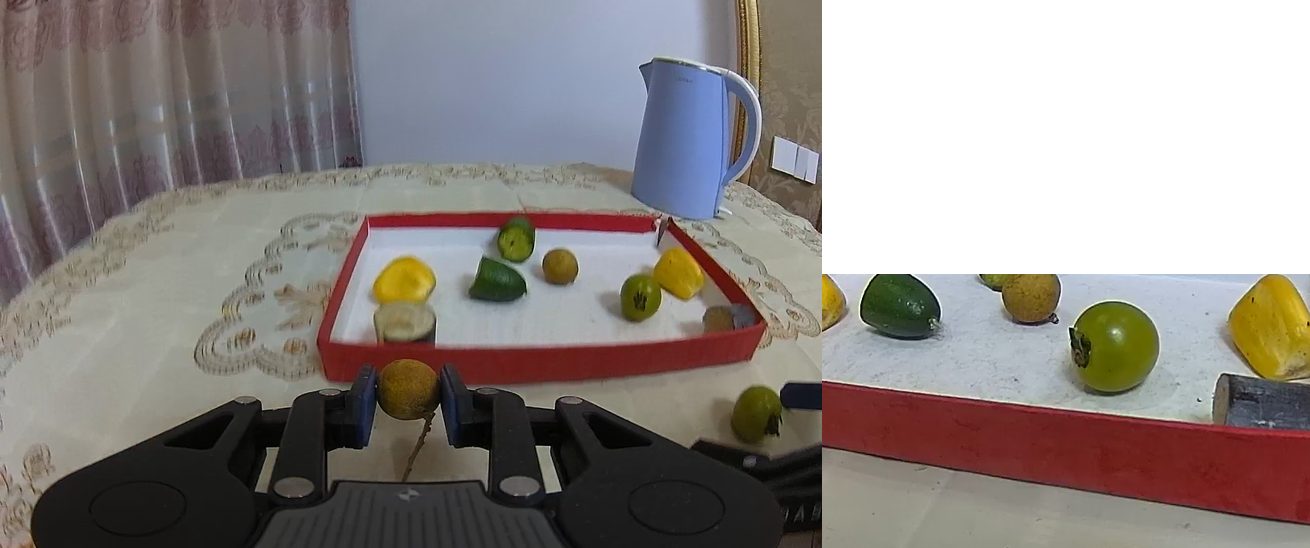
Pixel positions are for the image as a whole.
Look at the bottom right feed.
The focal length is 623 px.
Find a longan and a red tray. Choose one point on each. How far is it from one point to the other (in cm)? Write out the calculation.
Longan: at (1029, 292), depth ≈ 27.6 cm
Red tray: at (993, 433), depth ≈ 18.8 cm
Gap across the image ≈ 7.0 cm
Depth gap = 27.6 − 18.8 = 8.8 cm
Distance = √(gap across the image² + depth gap²) = √(7.0² + 8.8²) = 11.2 cm
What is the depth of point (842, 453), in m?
0.214
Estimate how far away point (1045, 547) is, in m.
0.180
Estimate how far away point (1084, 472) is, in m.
0.191
